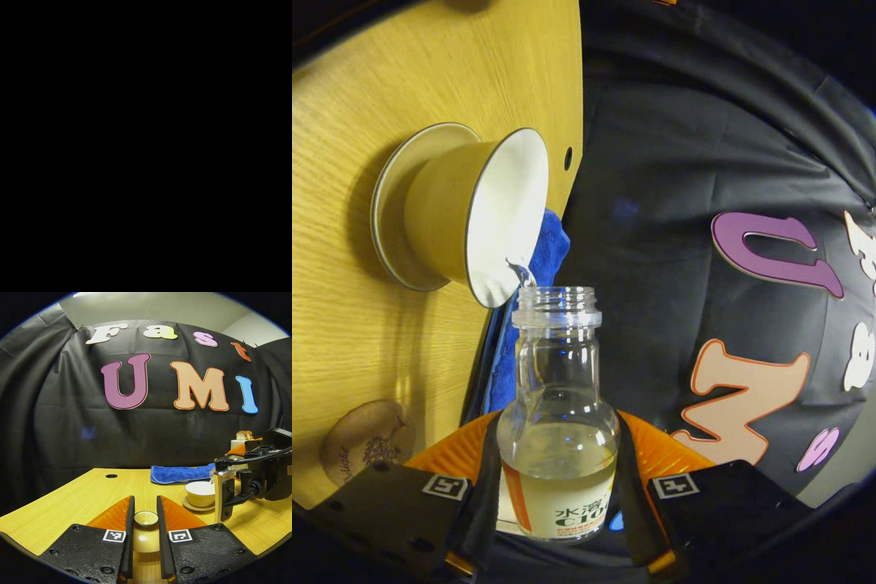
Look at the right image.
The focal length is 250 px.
(1) Camera distance of point (589, 388)?
[A] 5 cm [B] 47 cm [C] 10 cm [D] 22 cm
Solution: C
(2) Say which is more distant from the camera: point (612, 132) or point (541, 484).
[A] point (541, 484) [B] point (612, 132)
Solution: B
(3) Need depth of point (634, 235) from the camera.
[A] 58 cm [B] 88 cm
Solution: A
(4) Taking depth into account, what's the distance between point (612, 132) and point (589, 388)?
[A] 71 cm [B] 35 cm
Solution: A
(5) Which of point (567, 337) or point (622, 245) is the shorter distance from the camera?
[A] point (567, 337) [B] point (622, 245)
Solution: A
